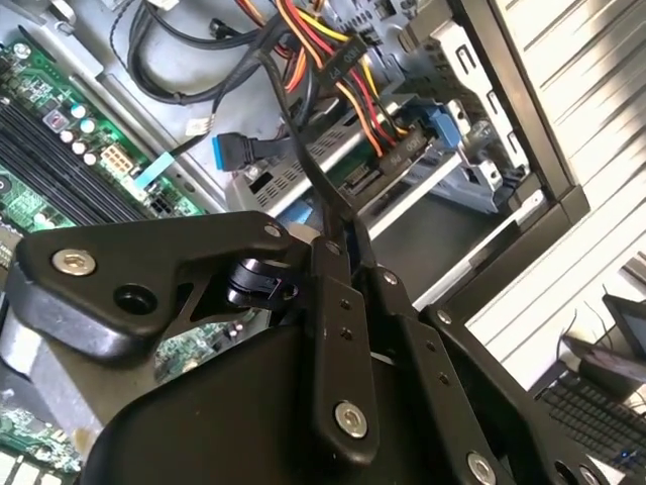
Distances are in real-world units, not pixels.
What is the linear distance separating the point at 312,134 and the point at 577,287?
420mm

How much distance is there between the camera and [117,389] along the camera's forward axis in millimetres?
64

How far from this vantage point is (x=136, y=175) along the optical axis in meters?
0.272

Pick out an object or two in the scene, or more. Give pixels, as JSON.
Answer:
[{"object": "disk", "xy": [304, 177]}]

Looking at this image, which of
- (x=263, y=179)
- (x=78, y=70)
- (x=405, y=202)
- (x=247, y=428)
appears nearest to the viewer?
(x=247, y=428)

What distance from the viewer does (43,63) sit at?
24.9 centimetres

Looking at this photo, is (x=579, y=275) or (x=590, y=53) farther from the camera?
(x=579, y=275)

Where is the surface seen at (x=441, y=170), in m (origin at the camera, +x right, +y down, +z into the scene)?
(0.058, -0.035, 0.194)

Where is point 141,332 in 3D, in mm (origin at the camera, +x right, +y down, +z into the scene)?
(-29, 15, 65)

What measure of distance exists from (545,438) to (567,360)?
0.741m

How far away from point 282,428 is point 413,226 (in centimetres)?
23.0

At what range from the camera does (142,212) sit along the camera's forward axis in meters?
0.292

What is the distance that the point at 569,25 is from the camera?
363mm

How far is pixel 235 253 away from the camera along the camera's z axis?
0.099 meters

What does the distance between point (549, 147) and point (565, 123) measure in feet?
0.847

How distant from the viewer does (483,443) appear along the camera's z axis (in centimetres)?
7.1

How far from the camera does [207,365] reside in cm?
7.1
